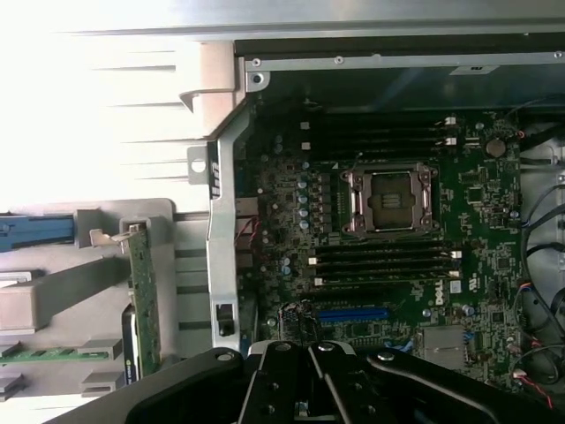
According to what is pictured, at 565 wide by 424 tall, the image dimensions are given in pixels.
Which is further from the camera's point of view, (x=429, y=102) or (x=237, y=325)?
(x=429, y=102)

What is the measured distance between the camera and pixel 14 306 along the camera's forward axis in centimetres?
22.9

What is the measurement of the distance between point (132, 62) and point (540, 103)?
42.2 cm

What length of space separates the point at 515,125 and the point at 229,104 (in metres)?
0.320

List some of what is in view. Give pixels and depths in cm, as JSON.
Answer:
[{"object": "motherboard", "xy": [478, 185], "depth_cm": 36.6}, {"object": "gpu", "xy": [142, 300], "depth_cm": 30.9}]

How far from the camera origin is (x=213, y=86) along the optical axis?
0.206 metres

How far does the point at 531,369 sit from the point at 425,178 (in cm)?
23.9

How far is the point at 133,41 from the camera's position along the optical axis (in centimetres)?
36.5

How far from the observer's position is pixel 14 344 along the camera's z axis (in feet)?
1.198

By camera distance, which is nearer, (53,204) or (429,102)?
(429,102)

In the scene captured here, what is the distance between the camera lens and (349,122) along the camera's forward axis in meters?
0.356

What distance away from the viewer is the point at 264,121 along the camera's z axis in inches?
13.88

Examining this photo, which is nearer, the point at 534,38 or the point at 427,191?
the point at 534,38

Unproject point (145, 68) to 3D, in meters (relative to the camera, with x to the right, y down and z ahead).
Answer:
(-0.145, -0.157, 0.367)

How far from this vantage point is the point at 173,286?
0.376 m

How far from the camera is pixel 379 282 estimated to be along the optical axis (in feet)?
1.179

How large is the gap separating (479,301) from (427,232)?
95 mm

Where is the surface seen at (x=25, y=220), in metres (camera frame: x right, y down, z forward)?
(-0.198, 0.003, 0.266)
